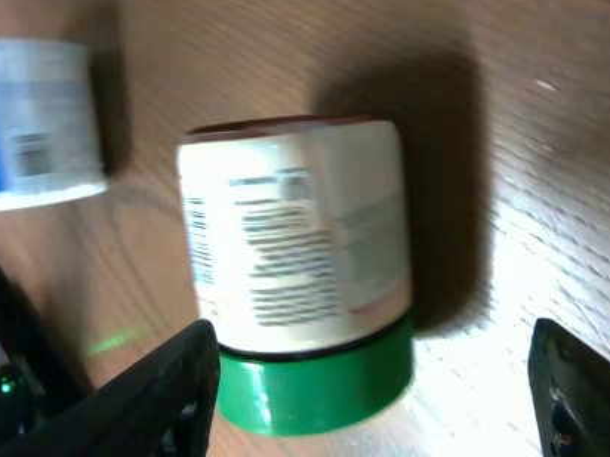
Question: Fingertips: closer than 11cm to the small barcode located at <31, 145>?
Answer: no

